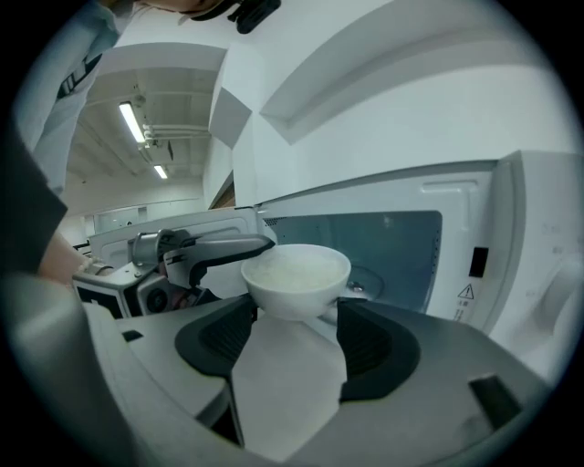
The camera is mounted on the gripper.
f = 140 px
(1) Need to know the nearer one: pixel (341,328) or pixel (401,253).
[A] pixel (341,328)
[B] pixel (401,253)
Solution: [A] pixel (341,328)
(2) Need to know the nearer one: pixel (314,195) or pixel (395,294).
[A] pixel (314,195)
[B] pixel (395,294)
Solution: [A] pixel (314,195)
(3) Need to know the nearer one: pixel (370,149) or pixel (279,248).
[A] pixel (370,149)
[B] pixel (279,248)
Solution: [B] pixel (279,248)
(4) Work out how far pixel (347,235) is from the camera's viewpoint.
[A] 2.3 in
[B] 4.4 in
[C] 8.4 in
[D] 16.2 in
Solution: [D] 16.2 in
